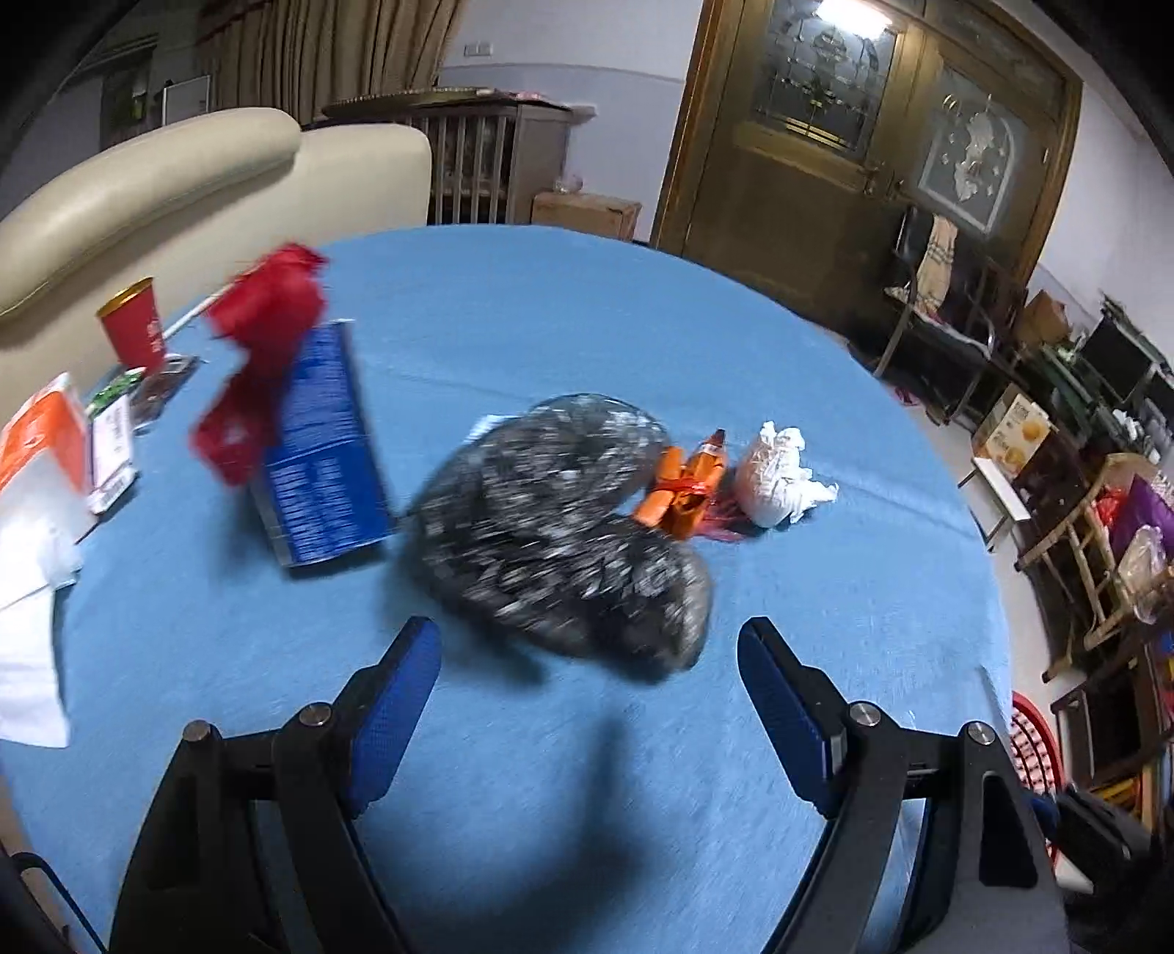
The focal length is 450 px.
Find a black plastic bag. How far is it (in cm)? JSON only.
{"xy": [515, 528], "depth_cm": 15.2}
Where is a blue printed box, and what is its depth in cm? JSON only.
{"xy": [320, 494], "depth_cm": 15.4}
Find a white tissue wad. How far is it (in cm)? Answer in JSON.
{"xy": [772, 488], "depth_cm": 21.5}
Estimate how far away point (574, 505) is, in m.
0.162
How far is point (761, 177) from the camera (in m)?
1.789
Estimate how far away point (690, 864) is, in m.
0.124
